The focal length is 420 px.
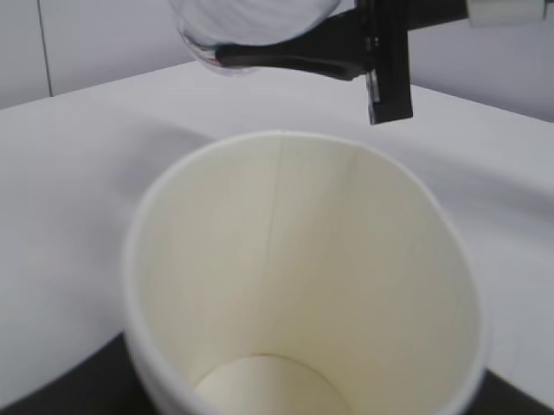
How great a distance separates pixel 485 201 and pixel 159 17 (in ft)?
1.35

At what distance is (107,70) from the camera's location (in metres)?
0.47

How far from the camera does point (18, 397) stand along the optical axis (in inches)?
6.16

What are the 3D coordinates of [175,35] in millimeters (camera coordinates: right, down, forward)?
(-129, -201, 545)

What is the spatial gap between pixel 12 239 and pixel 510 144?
0.47 meters

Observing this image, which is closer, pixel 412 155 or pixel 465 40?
pixel 412 155

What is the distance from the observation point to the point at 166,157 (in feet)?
1.07

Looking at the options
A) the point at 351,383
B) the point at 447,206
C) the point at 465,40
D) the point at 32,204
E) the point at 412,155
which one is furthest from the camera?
the point at 465,40

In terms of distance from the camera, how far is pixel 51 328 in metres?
0.18

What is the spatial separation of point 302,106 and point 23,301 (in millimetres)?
346

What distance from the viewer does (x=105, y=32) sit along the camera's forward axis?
45.1 centimetres

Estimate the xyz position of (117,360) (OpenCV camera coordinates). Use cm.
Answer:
(-2.9, 3.1, 7.9)

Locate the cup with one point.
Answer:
[303,286]

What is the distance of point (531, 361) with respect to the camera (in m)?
0.21

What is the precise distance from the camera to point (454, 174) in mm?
378

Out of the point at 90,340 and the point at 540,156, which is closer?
the point at 90,340

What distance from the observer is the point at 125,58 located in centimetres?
48.6

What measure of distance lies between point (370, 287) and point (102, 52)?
433 mm
